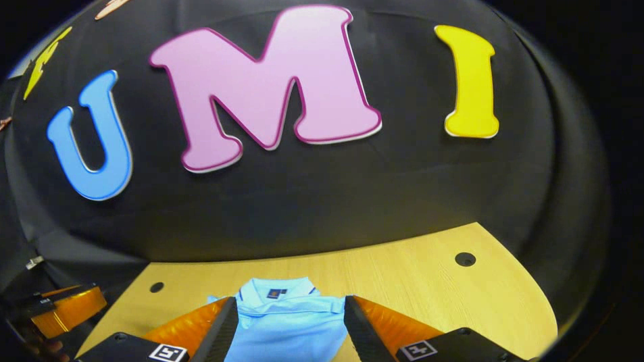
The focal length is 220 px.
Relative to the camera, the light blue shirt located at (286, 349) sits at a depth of ten inches.
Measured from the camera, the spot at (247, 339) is eleven inches away.
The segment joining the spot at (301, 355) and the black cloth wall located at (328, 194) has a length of thirteen inches.
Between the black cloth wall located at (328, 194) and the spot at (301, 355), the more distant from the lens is the black cloth wall located at (328, 194).
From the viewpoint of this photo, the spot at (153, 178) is thirteen inches away.
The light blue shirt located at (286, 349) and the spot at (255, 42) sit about twenty-two inches from each other.
